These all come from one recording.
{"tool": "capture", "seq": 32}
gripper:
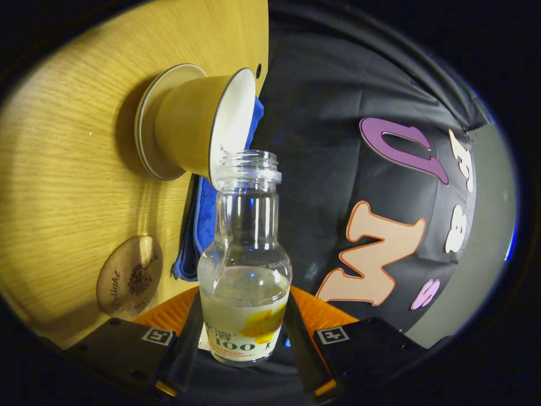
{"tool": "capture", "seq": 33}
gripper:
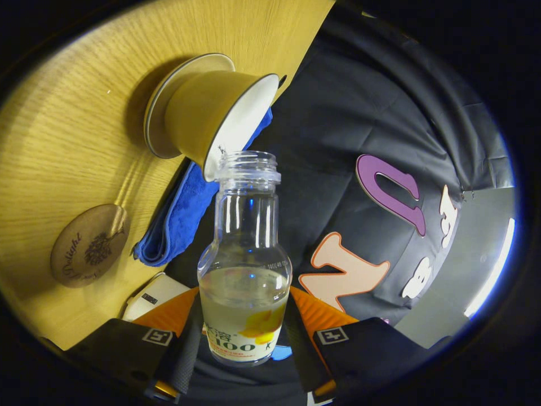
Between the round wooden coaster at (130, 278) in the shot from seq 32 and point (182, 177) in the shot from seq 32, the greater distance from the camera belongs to point (182, 177) in the shot from seq 32.
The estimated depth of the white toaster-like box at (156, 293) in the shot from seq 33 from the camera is 26.2 centimetres.
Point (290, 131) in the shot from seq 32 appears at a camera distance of 50.8 centimetres.
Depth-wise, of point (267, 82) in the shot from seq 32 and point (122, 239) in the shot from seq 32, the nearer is point (122, 239) in the shot from seq 32.
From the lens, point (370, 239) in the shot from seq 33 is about 53.0 centimetres away.
